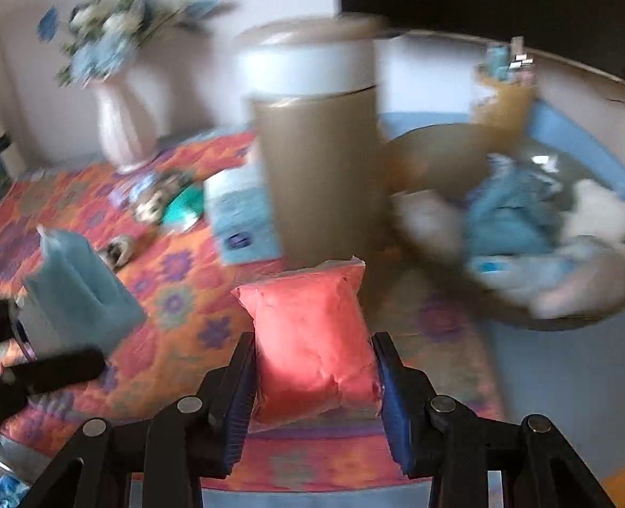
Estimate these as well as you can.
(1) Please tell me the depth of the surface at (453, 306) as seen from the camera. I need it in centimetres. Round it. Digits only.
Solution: 24
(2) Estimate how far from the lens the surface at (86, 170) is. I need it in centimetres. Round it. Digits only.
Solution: 49
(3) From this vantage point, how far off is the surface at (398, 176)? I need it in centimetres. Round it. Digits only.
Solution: 29
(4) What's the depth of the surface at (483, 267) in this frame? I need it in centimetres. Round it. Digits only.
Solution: 19
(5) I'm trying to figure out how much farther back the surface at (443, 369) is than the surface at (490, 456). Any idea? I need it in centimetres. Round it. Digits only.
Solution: 15
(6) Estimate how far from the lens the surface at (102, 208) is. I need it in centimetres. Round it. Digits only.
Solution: 40
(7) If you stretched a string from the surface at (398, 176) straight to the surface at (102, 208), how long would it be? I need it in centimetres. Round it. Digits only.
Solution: 39
